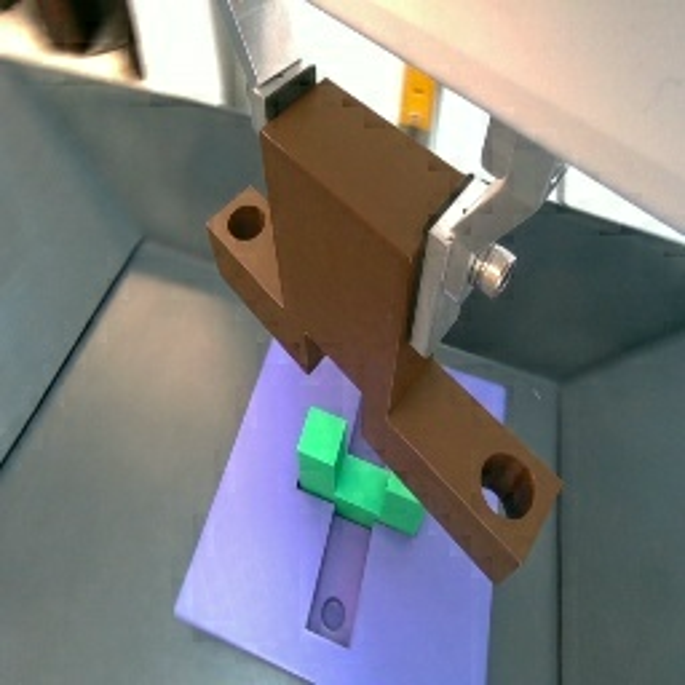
The distance from the camera to pixel (x=127, y=49) minus the distance to pixel (x=635, y=239) comes out to 38 cm.
The distance from the camera to pixel (x=474, y=598) minus the distance to pixel (x=397, y=199) comes out to 20 cm.
The distance from the camera to pixel (x=127, y=314) minus the distance to pixel (x=461, y=581) comes out to 17 cm.
